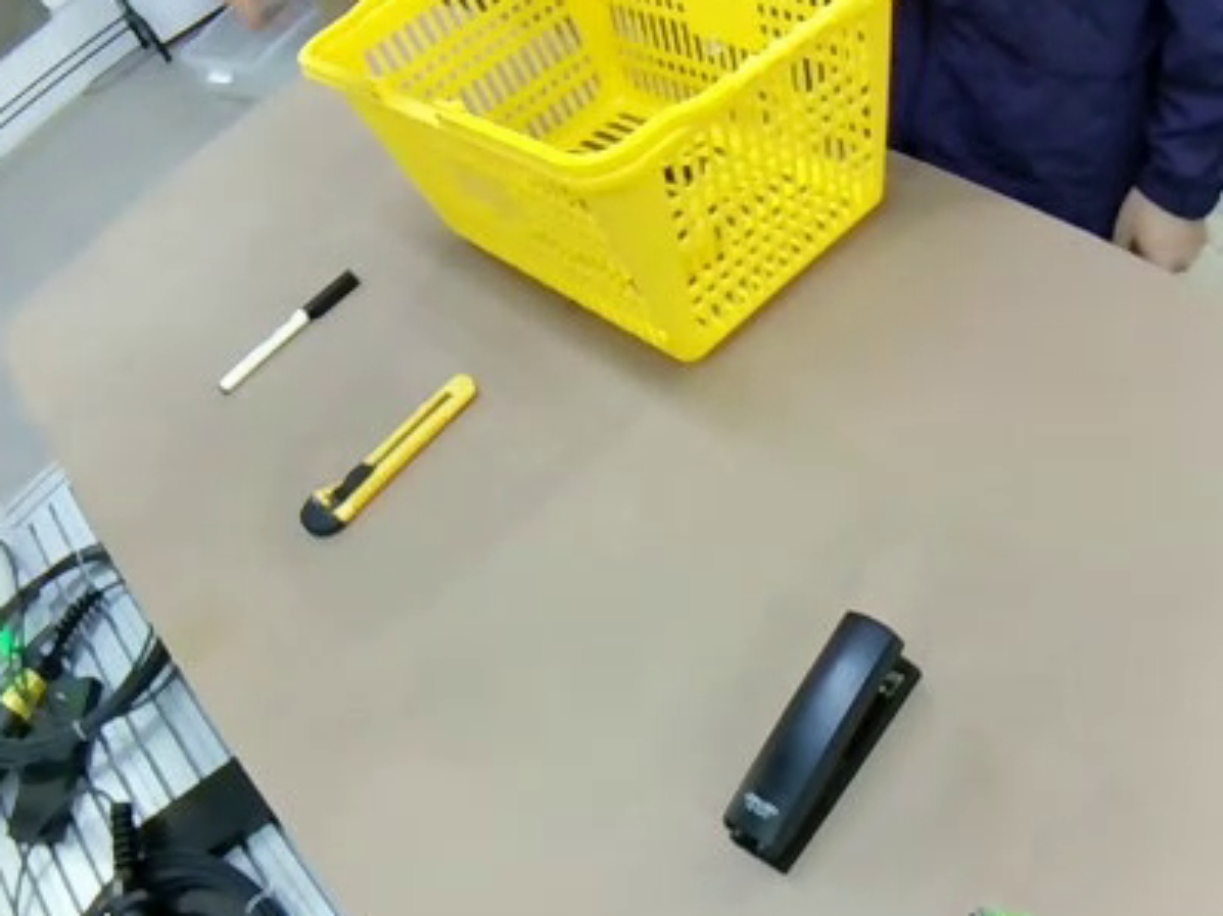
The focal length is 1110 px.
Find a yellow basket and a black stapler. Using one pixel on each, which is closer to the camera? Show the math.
Yellow basket: pixel (623, 87), depth ≈ 83.7 cm
Black stapler: pixel (862, 678), depth ≈ 48.2 cm
Comparison: 48.2 < 83.7
Closer: black stapler
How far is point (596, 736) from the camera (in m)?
0.565
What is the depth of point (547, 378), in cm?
71.1
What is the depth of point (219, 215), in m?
0.967
